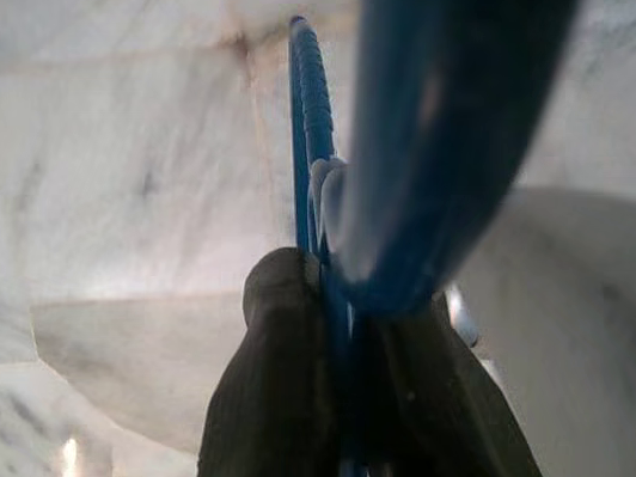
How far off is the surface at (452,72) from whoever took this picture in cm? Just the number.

6.6

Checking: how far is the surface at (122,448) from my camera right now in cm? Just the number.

69.9

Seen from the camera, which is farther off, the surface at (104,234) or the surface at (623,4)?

surface at (104,234)

